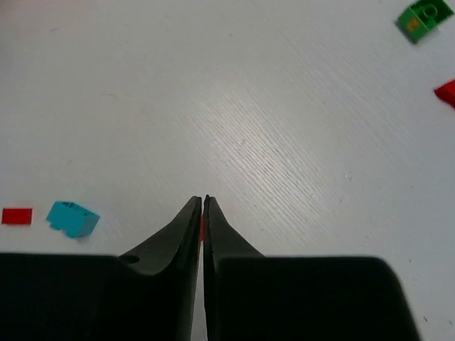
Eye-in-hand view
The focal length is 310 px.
At which pixel can you see a teal plastic brick, and how far away, in millimeters? x=71, y=218, 266 mm
